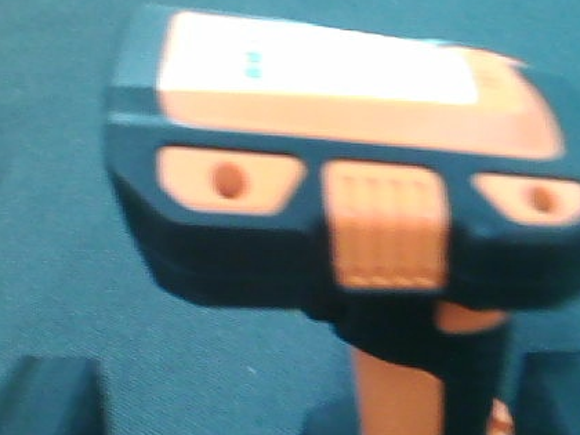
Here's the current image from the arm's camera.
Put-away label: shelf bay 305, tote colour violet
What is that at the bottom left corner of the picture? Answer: It is a dark, blurry shape that looks like one of the gripper's fingers.
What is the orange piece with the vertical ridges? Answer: It is a ribbed panel, possibly a grip or a release button, on the side of the device.
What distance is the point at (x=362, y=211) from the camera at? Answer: 12.8 centimetres
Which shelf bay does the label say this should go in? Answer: Bay 305
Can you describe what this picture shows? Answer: A blurry close-up shows an orange and black handheld tool or device lying on a dark teal, fabric-like surface.
